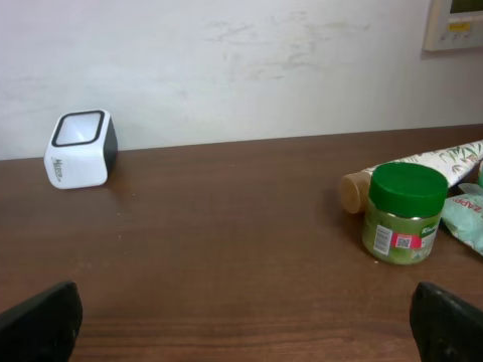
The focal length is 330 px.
### Relative to the hand, does the green-lidded jar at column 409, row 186 fall on the left or right?
Right.

### Relative to the hand, does the tube fall on the left or right?
Right.

### What advance is still needed to bring the fingertips level with the green-lidded jar? [cm]
Roughly 19.5 cm.

### Along the tool's pointing axis, how far past the tip is the tube? [cm]
Roughly 31.2 cm.

